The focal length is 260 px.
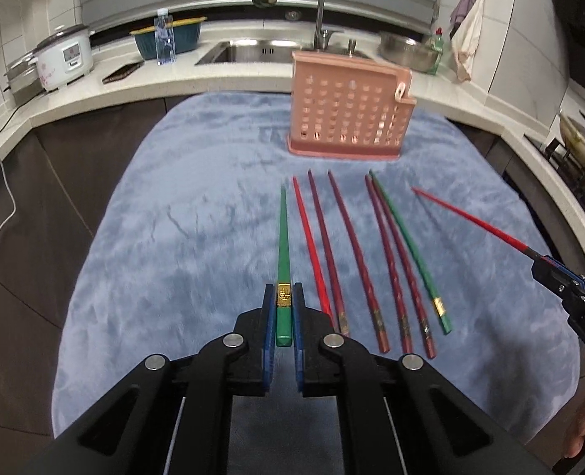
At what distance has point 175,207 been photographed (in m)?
0.281

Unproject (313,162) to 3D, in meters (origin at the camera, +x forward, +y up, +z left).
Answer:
(0.355, 0.107, -0.031)

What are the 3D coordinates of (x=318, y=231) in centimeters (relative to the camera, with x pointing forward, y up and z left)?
(27.5, 0.7, -2.8)

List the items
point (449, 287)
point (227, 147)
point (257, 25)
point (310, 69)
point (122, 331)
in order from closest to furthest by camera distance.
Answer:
point (122, 331), point (449, 287), point (310, 69), point (227, 147), point (257, 25)

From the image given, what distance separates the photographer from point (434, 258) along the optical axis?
26.2cm

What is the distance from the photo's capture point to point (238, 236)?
26.1cm

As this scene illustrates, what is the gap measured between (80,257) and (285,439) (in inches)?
42.13

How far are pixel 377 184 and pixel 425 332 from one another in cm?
20.2

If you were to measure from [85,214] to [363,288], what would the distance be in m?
1.040

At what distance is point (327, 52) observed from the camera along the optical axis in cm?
78.3

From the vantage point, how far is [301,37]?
2.661ft

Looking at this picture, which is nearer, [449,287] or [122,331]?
[122,331]

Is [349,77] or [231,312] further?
[349,77]

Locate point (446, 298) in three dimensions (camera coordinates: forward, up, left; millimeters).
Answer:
(231, -67, -164)

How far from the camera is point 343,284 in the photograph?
23.8 cm

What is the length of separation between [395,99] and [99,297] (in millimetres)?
432

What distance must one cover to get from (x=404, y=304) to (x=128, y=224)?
1.029 ft

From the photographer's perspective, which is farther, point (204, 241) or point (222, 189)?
point (222, 189)

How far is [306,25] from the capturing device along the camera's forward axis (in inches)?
32.01

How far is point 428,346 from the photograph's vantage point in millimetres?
197

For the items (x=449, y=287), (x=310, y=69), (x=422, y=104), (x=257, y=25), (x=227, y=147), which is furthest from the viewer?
(x=257, y=25)

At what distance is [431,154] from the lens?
15.53 inches

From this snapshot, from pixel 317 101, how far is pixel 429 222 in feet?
0.701
